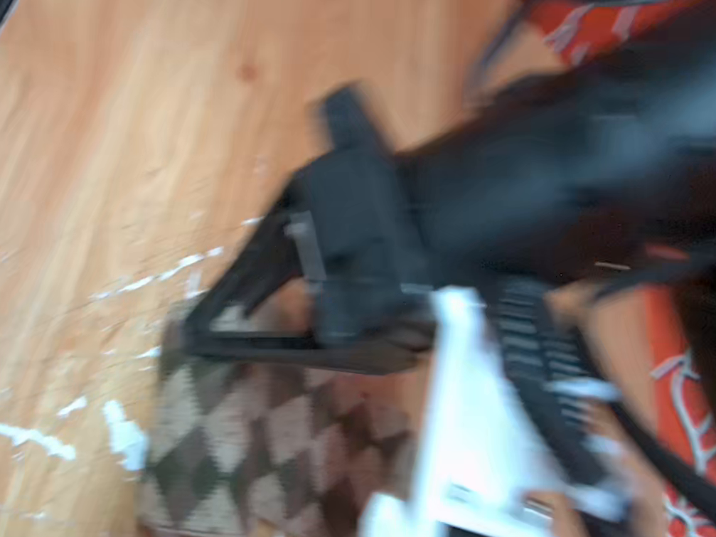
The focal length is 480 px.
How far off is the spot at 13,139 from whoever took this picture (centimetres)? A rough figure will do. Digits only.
18
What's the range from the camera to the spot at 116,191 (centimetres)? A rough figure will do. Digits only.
21
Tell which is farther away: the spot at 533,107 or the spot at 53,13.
spot at 53,13
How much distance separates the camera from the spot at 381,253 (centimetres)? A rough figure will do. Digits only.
13
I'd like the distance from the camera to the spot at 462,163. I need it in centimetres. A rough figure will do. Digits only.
15
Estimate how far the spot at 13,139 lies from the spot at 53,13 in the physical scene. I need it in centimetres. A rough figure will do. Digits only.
7
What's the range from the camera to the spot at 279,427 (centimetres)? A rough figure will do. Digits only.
24
